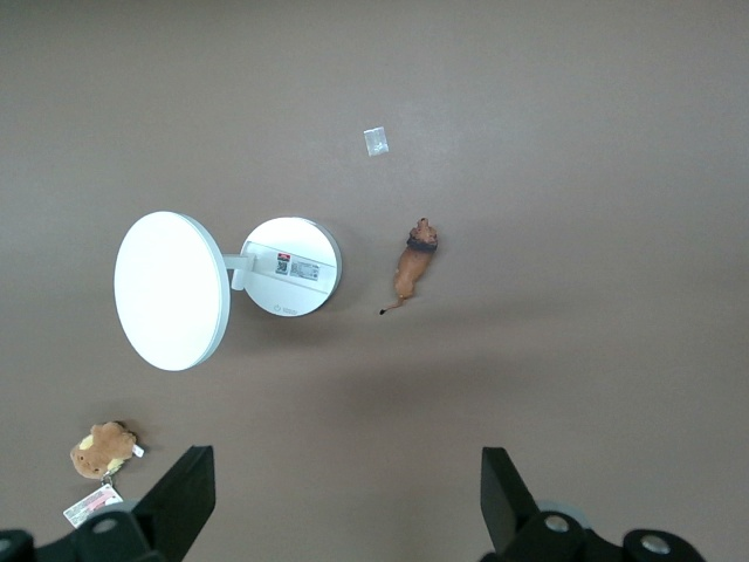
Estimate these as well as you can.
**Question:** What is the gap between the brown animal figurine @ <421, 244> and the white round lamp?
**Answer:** 6.1 centimeters

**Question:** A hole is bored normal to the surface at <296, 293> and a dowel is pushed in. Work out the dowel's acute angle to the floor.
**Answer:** 78 deg

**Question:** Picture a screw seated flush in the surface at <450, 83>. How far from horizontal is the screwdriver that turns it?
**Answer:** 90 deg

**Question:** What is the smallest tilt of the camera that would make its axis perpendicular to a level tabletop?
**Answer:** 9 deg

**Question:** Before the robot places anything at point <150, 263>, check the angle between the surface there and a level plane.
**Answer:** 18 deg

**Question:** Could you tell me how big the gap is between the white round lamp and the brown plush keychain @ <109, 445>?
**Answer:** 25.4 centimeters

